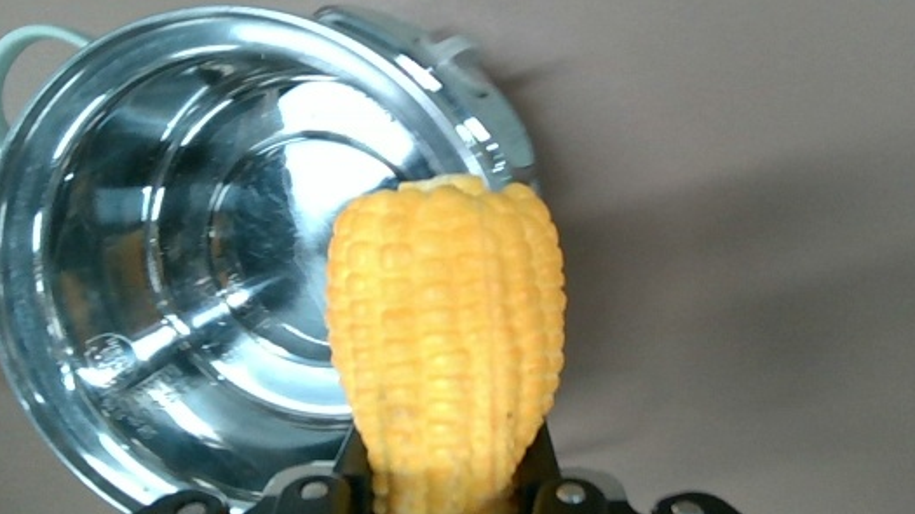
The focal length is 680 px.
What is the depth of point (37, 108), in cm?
27.8
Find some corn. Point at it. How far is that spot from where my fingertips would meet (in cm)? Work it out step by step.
Where the fingertips would meet: at (458, 441), depth ≈ 16.4 cm
Corn: at (447, 276), depth ≈ 13.0 cm
Forward = object depth − fingertip depth = 13.0 − 16.4 = -3.4 cm
Right of the fingertips ≈ 0.0 cm
Down from the fingertips ≈ -4.4 cm
Distance = √(forward² + right² + down²) = √((-3.4)² + 0.0² + (-4.4)²) = 5.6 cm
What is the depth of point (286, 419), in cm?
36.6
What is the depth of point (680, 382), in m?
0.397
